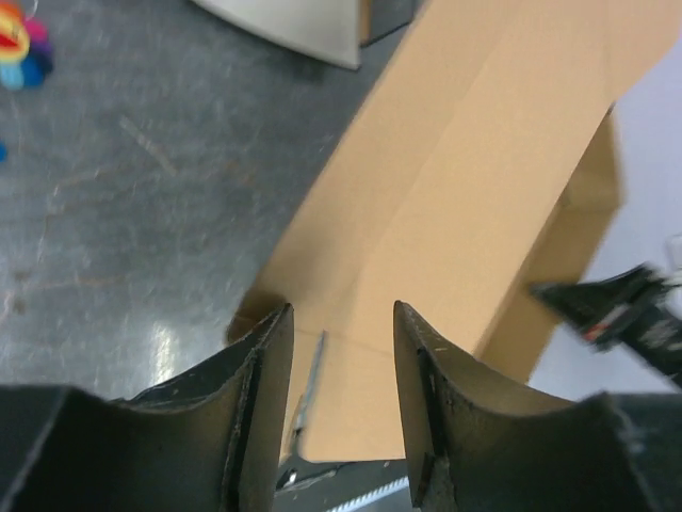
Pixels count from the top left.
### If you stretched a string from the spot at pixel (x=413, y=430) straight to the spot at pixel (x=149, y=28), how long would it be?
17.6 inches.

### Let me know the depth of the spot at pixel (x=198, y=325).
17.2 inches.

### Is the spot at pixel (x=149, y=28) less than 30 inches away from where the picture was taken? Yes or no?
Yes.

